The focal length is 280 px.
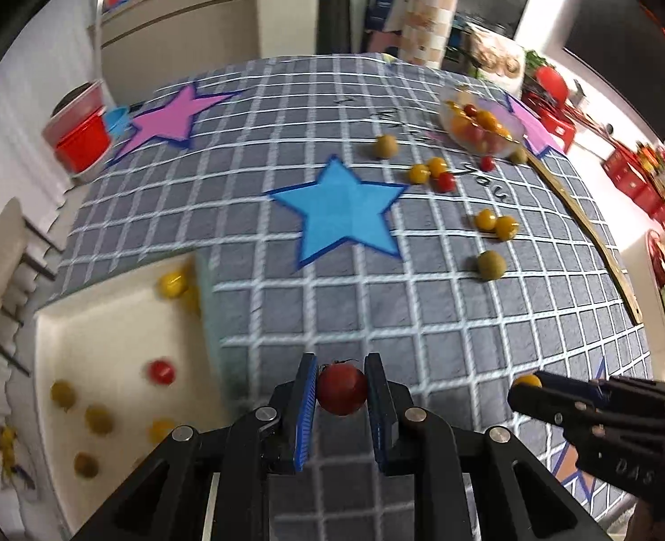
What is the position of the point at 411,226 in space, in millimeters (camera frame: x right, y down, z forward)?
(70, -40, 236)

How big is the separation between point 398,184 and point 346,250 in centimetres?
9.6

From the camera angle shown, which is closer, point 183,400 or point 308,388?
point 308,388

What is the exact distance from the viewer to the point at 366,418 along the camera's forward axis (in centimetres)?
16.3

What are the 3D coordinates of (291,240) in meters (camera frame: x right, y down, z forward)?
(-0.034, -0.025, 0.224)

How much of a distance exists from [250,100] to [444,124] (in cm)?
27.0

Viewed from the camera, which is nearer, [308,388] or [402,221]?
[308,388]

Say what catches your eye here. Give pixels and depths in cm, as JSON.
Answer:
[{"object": "red tomato", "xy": [342, 393], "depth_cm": 10.4}, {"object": "white tray", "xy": [115, 325], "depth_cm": 17.9}]

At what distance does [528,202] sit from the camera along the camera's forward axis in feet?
0.868

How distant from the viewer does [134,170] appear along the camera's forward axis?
27.0cm

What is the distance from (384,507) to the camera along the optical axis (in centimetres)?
13.2

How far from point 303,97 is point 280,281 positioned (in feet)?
0.951

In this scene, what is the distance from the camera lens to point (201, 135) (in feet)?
0.968

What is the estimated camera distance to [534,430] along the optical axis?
0.153m

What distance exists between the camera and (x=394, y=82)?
38.1 centimetres

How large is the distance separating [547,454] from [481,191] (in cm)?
27.5

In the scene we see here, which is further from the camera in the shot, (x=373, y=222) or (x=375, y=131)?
(x=375, y=131)

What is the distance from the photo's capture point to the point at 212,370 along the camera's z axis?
145 millimetres
